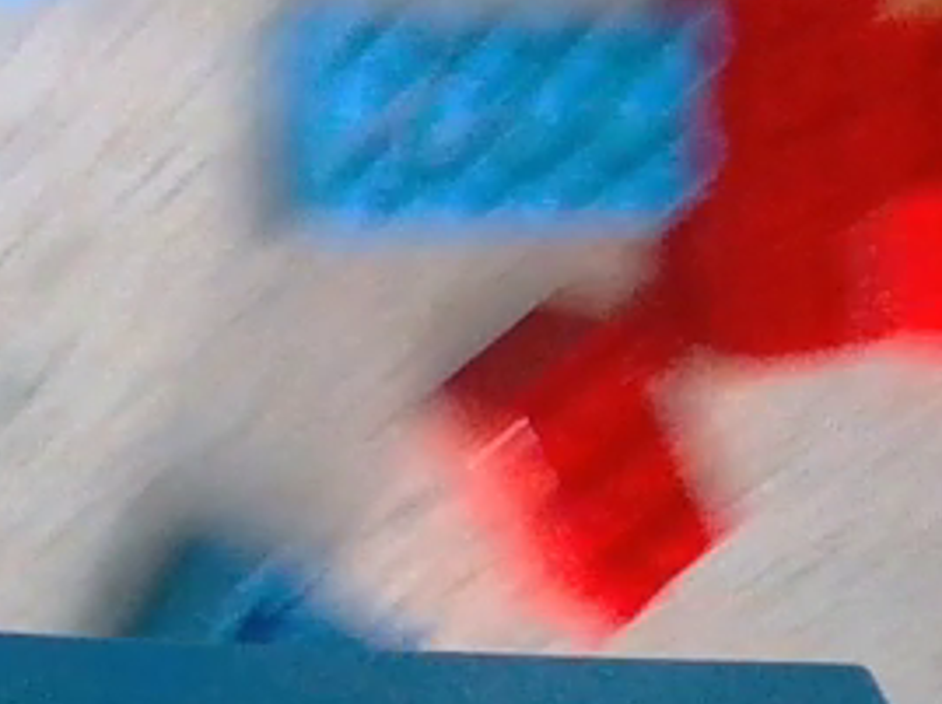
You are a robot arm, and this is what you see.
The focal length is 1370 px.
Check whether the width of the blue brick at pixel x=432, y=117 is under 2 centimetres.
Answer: no
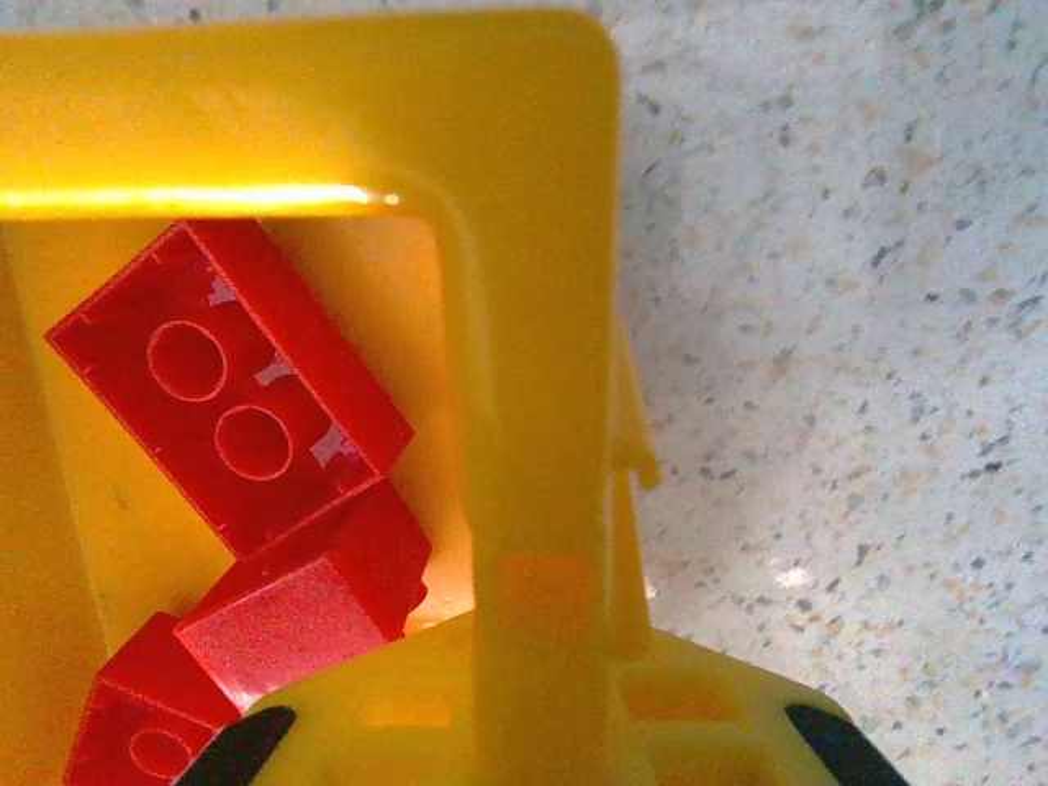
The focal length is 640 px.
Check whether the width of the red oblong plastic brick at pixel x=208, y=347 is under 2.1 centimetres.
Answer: no
